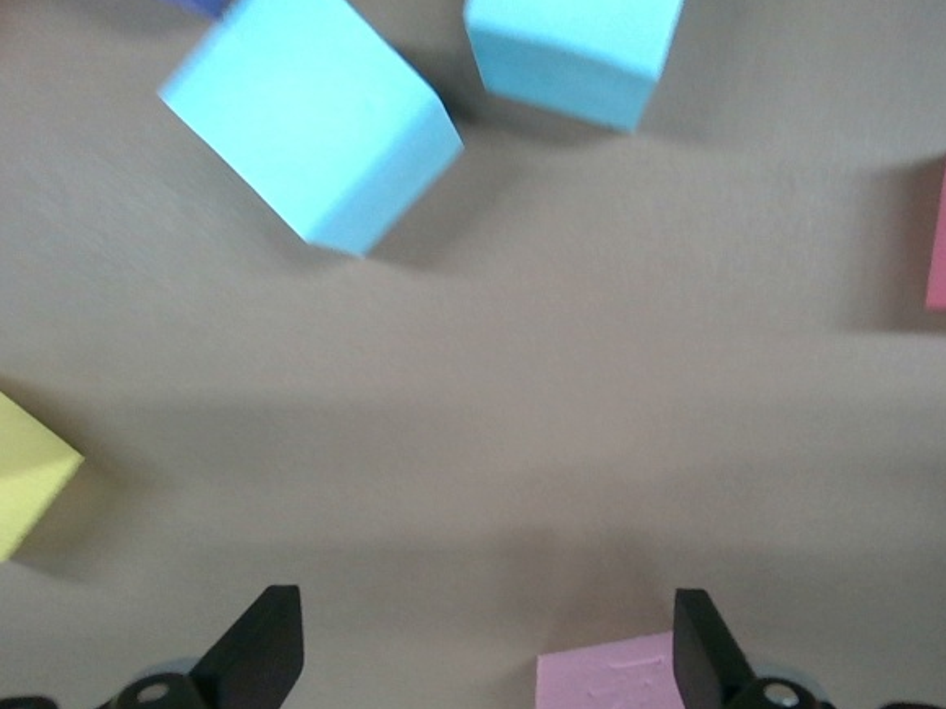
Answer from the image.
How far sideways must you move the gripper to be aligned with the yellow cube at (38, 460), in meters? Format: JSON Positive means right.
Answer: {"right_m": -0.181}
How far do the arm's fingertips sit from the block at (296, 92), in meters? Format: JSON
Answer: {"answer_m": 0.162}
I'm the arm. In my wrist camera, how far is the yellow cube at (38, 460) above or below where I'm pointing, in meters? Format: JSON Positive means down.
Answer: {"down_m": -0.025}
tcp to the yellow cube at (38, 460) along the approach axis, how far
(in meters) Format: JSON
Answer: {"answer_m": 0.083}
